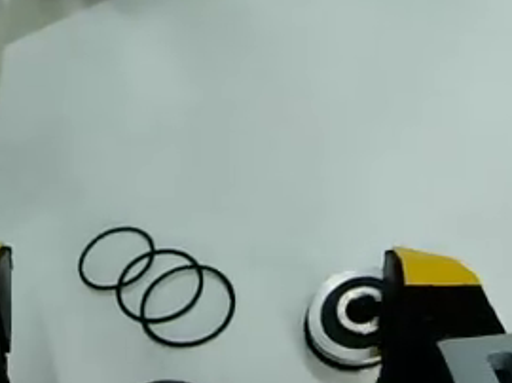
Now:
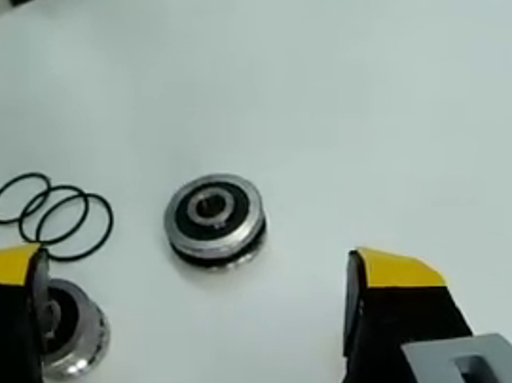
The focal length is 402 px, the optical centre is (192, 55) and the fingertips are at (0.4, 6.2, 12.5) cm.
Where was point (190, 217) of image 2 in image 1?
[339, 319]
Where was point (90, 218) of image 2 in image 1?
[206, 296]
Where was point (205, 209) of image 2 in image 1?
[356, 312]
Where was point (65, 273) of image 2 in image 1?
[181, 366]
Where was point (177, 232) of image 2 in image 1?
[324, 337]
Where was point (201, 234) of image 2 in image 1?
[349, 340]
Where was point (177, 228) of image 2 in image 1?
[324, 333]
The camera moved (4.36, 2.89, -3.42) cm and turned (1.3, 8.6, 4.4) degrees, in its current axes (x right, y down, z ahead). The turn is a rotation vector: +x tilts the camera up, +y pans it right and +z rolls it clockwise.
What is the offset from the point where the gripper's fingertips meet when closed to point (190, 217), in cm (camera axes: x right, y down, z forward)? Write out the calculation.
Match in image 1: (339, 319)
Lens distortion: too large to triangulate
Depth by eye: about 15.1 cm
Right of the camera: about -0.1 cm
Down from the camera: about 6.5 cm
From the fingertips = (right, down, depth) - fingertips = (-0.1, 6.5, 15.1) - (0.4, 6.2, 12.5) = (-0.5, 0.3, 2.6) cm
Between the fingers? no
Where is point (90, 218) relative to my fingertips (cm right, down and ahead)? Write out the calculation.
Match in image 1: (206, 296)
Lens distortion: too large to triangulate
Depth by eye: about 18.8 cm
Right of the camera: about -5.2 cm
Down from the camera: about 8.3 cm
From the fingertips = (right, down, depth) - fingertips = (-5.2, 8.3, 18.8) - (0.4, 6.2, 12.5) = (-5.6, 2.1, 6.3) cm
Between the fingers? no
